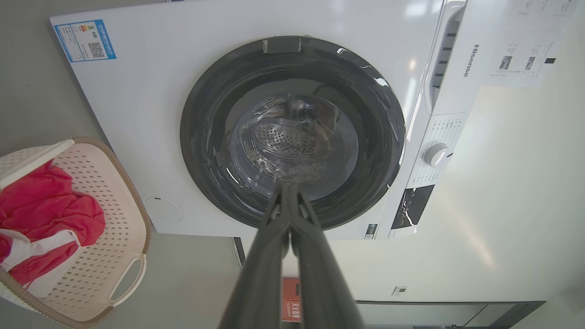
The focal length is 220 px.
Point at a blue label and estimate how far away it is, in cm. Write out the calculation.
Pixel: (85, 40)
Edge pixels: (82, 22), (87, 60)
Apparent span = √((87 - 82)² + (60 - 22)²) = 38 px
Actual span ≈ 7.4 cm
Depth = focal length · actual span / apparent span = 220 · 7.4 / 38 = 42.8 cm
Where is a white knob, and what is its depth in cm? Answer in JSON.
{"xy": [436, 155], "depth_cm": 55.8}
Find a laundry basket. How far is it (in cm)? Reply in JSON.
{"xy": [114, 206], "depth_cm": 49.6}
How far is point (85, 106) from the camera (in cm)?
52.5
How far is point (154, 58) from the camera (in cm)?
45.0
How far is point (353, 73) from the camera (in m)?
0.43
